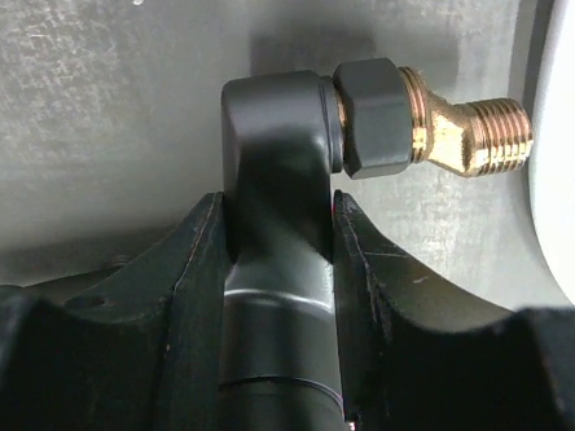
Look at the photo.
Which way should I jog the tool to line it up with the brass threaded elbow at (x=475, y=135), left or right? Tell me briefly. Right, as far as I can tell.
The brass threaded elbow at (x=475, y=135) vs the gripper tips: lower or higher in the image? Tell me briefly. The brass threaded elbow at (x=475, y=135) is higher in the image.
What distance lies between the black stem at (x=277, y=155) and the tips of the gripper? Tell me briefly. 1.3 inches in a straight line.
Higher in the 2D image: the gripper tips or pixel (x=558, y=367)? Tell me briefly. In the 2D image, the gripper tips appear higher than pixel (x=558, y=367).
